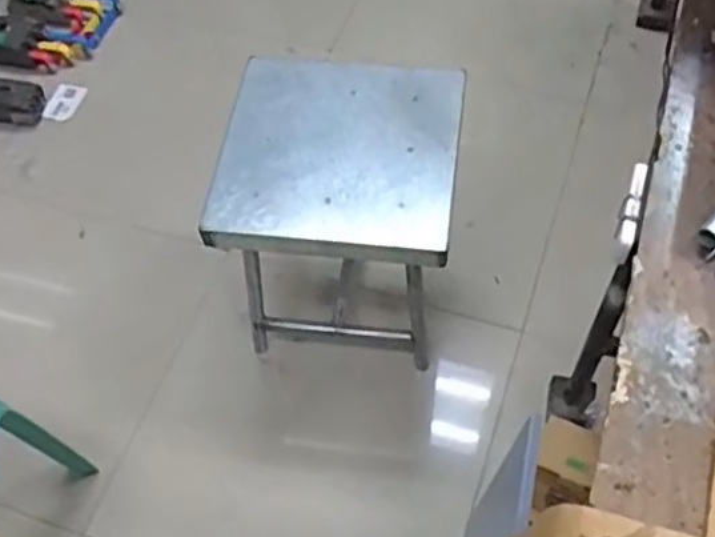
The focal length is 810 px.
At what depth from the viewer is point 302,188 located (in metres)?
1.211

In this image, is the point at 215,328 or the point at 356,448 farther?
the point at 215,328

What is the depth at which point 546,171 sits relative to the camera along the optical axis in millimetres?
1619

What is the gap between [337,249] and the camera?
3.756 ft

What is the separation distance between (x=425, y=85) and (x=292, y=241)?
36.3cm

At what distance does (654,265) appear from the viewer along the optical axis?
77.9 cm

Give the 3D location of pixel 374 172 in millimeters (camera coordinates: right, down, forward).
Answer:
(25, -140, 1194)

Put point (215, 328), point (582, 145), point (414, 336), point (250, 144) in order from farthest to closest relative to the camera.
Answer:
point (582, 145) → point (215, 328) → point (414, 336) → point (250, 144)

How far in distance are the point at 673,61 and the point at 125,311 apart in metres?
1.234

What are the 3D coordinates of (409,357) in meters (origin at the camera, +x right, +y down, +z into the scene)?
(0.096, 0.165, 1.481)

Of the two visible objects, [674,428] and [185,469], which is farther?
[185,469]

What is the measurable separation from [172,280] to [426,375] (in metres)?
0.593

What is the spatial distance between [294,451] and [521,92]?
0.937 metres

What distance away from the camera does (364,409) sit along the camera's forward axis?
1.475 metres

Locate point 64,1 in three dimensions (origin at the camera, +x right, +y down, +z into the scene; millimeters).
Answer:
(-770, -698, 2152)

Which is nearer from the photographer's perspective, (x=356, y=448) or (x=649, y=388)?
(x=649, y=388)

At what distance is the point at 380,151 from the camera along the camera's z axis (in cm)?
121.7

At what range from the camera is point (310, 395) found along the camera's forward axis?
58.99 inches

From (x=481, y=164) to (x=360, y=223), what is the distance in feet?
1.508

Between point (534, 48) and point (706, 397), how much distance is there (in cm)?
137.6

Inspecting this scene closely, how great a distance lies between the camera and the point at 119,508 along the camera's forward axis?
1.419 meters

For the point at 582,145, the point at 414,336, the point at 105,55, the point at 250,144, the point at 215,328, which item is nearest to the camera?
the point at 250,144

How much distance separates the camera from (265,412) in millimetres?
1506
